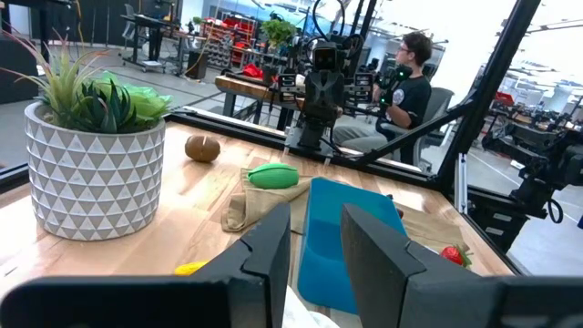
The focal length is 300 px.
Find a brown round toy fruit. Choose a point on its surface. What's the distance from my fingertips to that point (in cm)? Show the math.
Where the fingertips would meet: pixel (320, 218), depth ≈ 11.0 cm
Brown round toy fruit: pixel (201, 147), depth ≈ 55.5 cm
Ahead = object depth - fingertip depth = 55.5 - 11.0 = 44.5 cm
Right of the fingertips ≈ -18.2 cm
Down from the fingertips ≈ -5.6 cm
Straight-line distance = sqrt(ahead^2 + right^2 + down^2) = sqrt(44.5^2 + (-18.2)^2 + (-5.6)^2) = 48.4 cm
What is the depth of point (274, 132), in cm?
85.7
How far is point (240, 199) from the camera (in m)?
0.435
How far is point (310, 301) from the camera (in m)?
0.315
